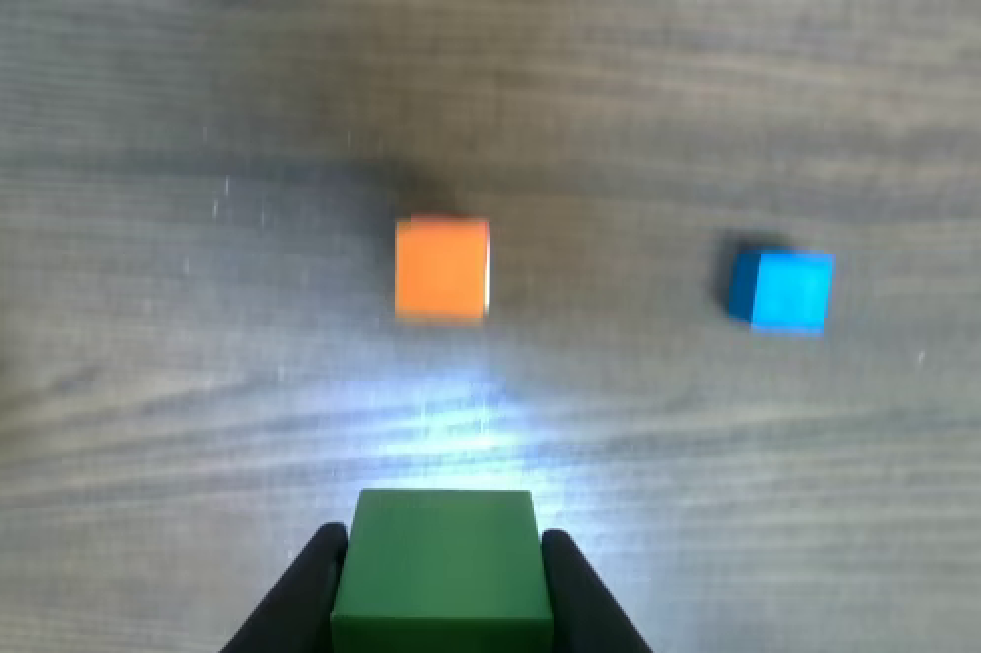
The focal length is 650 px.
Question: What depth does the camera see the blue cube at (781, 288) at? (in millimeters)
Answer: 233

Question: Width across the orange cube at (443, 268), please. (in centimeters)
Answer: 3.0

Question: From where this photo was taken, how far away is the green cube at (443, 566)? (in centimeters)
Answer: 8.5

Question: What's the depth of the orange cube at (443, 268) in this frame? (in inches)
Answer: 8.2

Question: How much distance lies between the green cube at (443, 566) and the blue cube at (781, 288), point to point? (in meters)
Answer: 0.200

